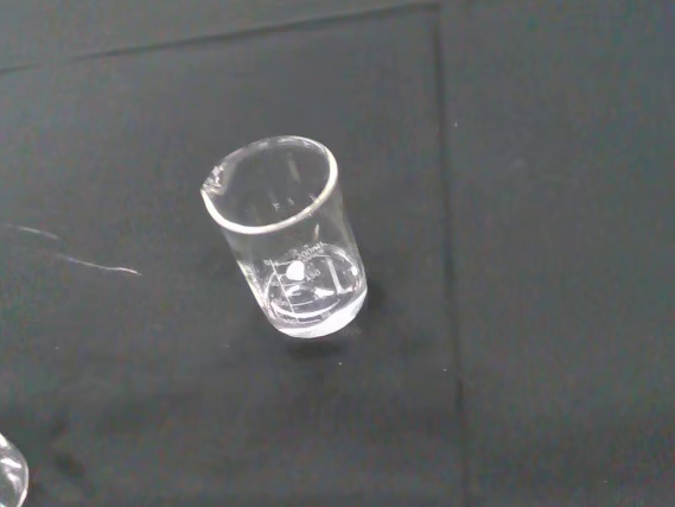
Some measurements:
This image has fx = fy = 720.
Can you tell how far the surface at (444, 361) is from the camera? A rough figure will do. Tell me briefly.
About 382 mm from the camera.
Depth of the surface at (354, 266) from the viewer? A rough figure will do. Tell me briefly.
Maybe 402 mm.
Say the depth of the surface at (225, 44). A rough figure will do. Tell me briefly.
Somewhere near 627 mm.
